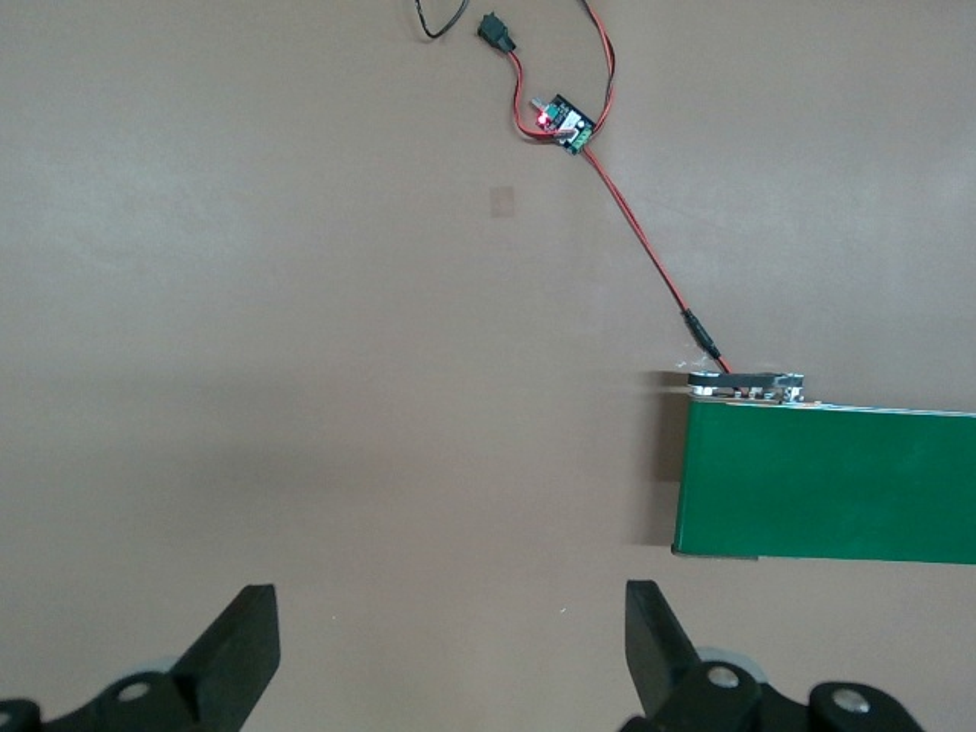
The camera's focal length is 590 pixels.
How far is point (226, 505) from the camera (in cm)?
61.8
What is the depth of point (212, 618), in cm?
63.4
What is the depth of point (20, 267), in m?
0.577
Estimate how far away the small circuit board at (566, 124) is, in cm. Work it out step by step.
Physical size ≈ 6.2 cm
Endpoints: (537, 99), (586, 141)
Size in the image = sqrt((586 - 537)^2 + (141 - 99)^2) = 65 px
Depth = focal length * physical size / size in the image = 590 * 6.2 / 65 = 56.3 cm
